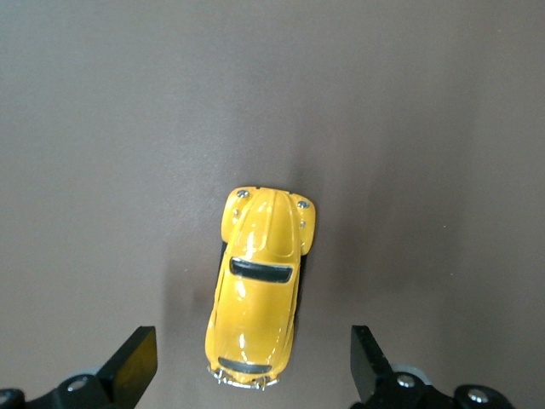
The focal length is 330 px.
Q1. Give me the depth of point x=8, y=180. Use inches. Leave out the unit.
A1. 7.1

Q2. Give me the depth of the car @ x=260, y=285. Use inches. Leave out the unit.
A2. 6.1

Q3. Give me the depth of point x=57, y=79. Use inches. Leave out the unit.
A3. 6.9

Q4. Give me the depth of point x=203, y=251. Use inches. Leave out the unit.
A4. 7.2

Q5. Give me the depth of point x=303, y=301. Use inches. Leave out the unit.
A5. 7.3

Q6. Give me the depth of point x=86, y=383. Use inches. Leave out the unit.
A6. 4.1

